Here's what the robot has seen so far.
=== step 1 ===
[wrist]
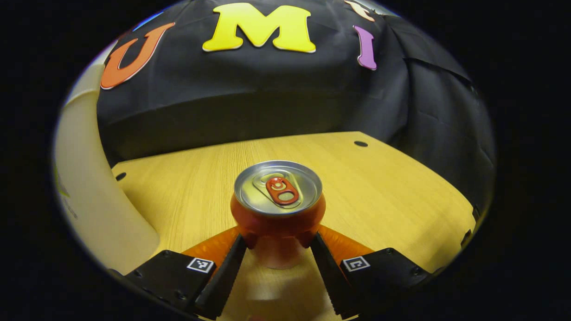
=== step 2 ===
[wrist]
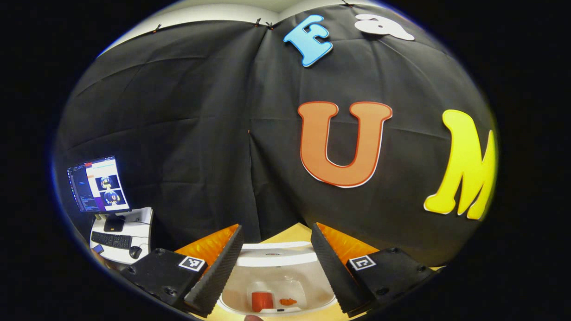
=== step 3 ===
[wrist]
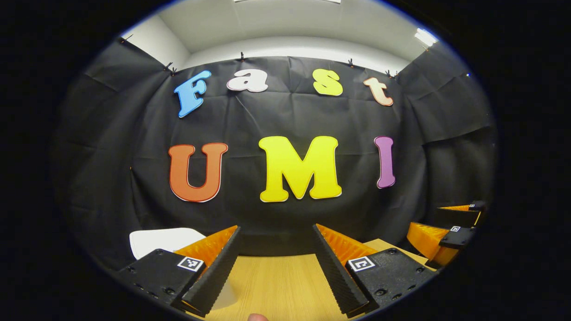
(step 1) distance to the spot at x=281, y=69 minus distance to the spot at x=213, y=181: 3.2 inches.
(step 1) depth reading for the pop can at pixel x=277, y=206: 3.2 inches.
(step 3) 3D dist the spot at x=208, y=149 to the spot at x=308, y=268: 28.8 inches.
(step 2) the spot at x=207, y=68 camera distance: 19.1 inches.
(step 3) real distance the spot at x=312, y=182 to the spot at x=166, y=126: 31.3 inches.
